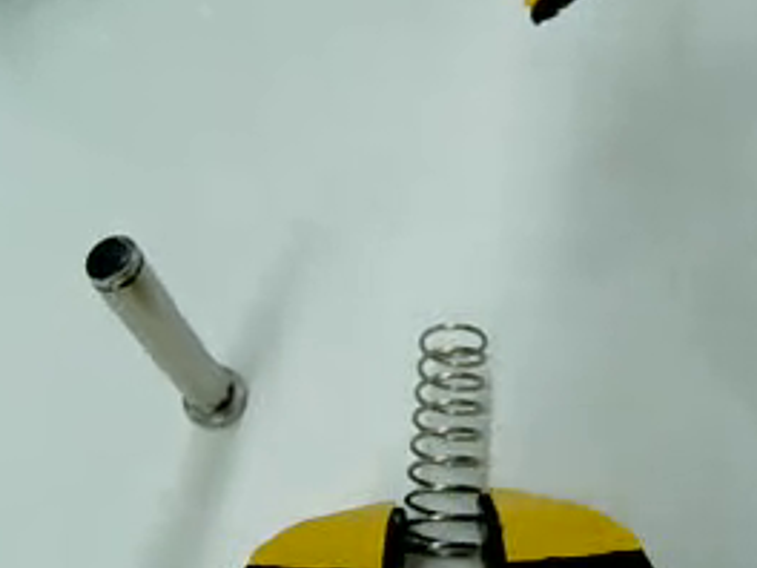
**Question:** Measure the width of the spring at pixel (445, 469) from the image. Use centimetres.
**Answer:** 1.7 centimetres

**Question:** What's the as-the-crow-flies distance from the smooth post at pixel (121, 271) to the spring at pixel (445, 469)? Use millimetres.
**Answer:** 82 millimetres

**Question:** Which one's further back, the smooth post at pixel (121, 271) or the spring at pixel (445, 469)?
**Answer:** the spring

